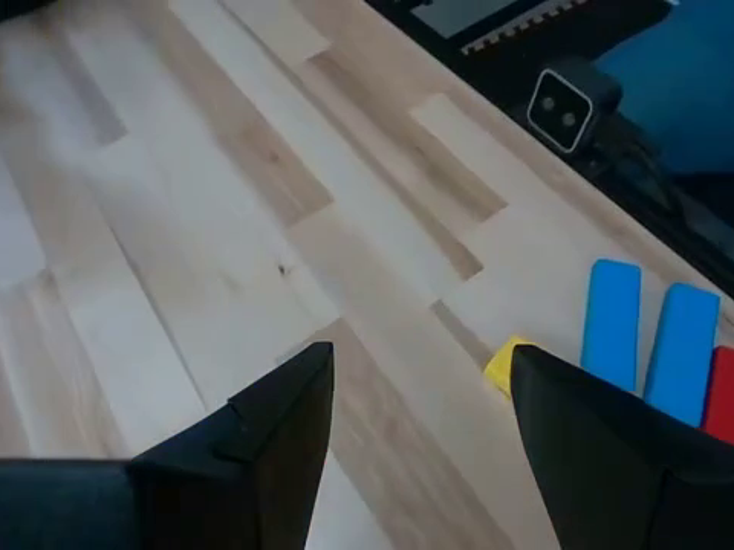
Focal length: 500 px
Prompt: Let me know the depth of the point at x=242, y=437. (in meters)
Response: Roughly 0.064 meters from the viewpoint.

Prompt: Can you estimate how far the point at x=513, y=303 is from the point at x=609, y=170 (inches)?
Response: Around 4.7 inches, point to point.

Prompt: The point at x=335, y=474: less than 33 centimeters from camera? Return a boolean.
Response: true

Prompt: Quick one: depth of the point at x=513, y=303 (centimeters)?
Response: Around 28.5 centimeters.

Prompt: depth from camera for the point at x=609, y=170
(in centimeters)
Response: Approximately 32.2 centimeters.

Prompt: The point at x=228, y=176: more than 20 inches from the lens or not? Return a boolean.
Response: false

